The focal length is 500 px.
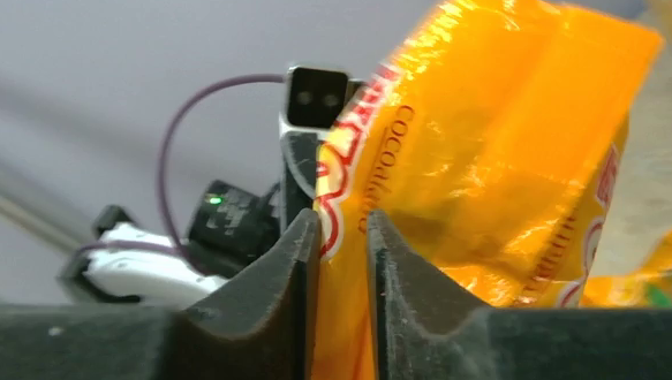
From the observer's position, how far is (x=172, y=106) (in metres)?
0.709

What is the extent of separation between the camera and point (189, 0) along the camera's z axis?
2.109 feet

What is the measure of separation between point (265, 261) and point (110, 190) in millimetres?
738

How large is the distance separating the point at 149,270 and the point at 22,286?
48.7 centimetres

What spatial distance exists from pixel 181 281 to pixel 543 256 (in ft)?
1.263

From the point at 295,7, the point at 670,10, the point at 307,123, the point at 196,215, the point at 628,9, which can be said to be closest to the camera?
the point at 307,123

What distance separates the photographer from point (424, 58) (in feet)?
0.476

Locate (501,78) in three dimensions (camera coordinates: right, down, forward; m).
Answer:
(0.049, -0.033, 0.146)

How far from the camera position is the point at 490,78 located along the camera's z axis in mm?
145

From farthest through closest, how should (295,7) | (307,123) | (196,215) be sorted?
(295,7) → (196,215) → (307,123)

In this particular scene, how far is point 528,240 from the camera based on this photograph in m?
0.140

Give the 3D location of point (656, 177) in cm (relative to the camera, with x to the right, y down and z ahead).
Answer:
(35.4, -1.3, 54.1)

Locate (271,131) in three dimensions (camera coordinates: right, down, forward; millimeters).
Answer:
(-96, -88, 751)

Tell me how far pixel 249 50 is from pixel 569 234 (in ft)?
1.993

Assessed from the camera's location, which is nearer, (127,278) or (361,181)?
(361,181)

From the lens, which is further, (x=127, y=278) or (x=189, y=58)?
(x=189, y=58)

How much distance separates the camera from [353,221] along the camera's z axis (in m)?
0.142

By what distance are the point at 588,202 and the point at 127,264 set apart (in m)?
0.443

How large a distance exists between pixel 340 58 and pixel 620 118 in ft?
1.948

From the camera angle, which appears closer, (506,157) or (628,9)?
(506,157)

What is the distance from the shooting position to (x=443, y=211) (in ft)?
0.469

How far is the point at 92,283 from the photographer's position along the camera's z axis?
1.671 feet

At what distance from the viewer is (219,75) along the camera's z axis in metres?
0.694
